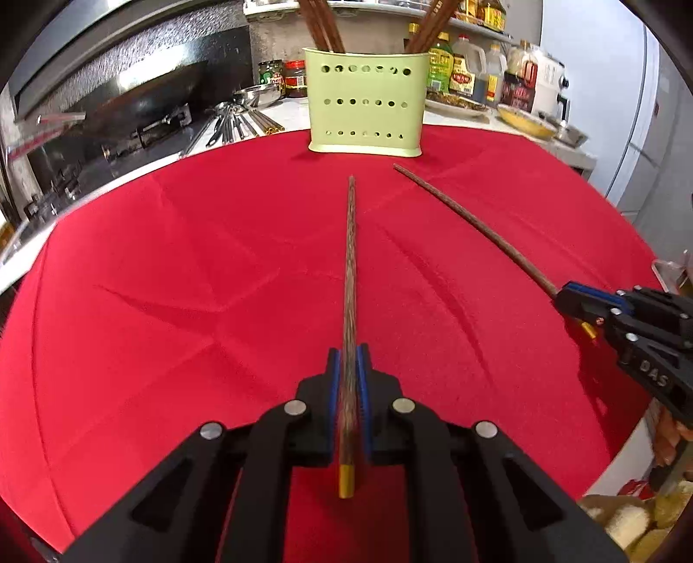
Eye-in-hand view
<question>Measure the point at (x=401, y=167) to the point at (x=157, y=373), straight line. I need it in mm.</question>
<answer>Around 286mm.</answer>
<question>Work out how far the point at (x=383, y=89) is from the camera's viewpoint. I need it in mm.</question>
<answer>It's roughly 228mm from the lens.</answer>
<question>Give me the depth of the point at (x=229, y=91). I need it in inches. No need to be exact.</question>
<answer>Maybe 22in.</answer>
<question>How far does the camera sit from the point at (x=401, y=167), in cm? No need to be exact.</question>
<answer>Roughly 26cm.</answer>
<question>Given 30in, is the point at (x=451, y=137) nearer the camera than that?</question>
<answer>Yep.</answer>
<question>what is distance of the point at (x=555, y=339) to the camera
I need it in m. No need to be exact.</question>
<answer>0.14m, roughly.</answer>
